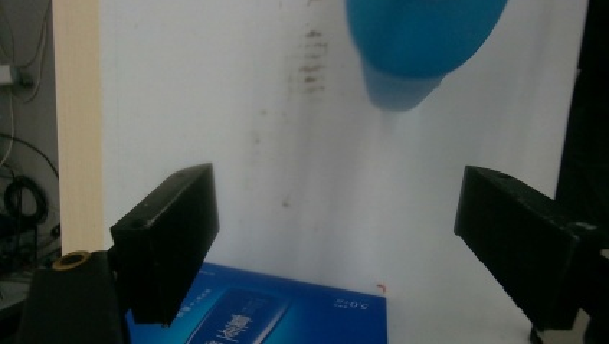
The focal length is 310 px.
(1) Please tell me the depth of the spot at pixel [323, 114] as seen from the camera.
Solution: Its depth is about 324 mm.
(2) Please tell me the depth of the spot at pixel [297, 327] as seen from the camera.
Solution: Its depth is about 264 mm.
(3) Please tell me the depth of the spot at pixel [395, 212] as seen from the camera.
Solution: Its depth is about 318 mm.
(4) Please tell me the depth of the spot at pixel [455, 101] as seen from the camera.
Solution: Its depth is about 296 mm.
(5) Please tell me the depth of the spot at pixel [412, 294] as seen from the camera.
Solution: Its depth is about 323 mm.
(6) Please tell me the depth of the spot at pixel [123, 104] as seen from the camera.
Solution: Its depth is about 380 mm.
